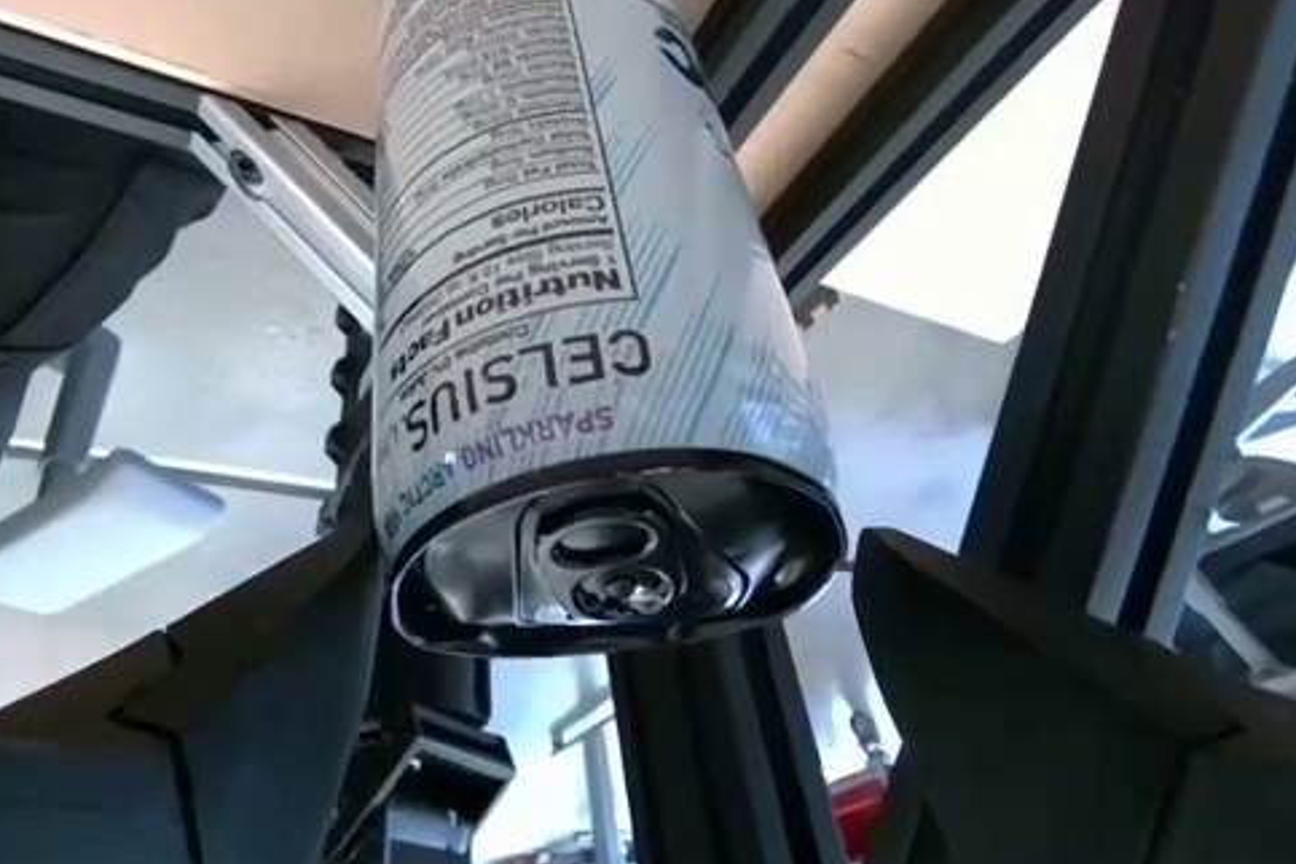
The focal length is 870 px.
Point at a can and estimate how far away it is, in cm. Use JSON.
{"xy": [605, 462], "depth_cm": 9.1}
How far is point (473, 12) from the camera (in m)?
0.13
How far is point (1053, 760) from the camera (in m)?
0.07
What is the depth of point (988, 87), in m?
0.20
